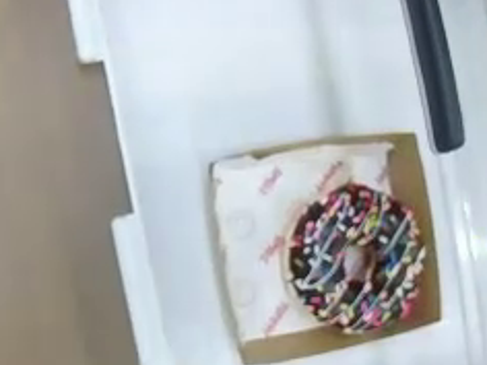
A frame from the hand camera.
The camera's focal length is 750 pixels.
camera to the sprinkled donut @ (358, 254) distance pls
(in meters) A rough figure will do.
Roughly 0.47 meters
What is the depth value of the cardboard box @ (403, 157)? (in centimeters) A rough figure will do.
Roughly 48 centimeters
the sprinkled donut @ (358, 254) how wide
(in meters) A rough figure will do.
Roughly 0.09 meters
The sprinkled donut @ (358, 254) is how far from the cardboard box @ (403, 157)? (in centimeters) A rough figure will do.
Roughly 7 centimeters
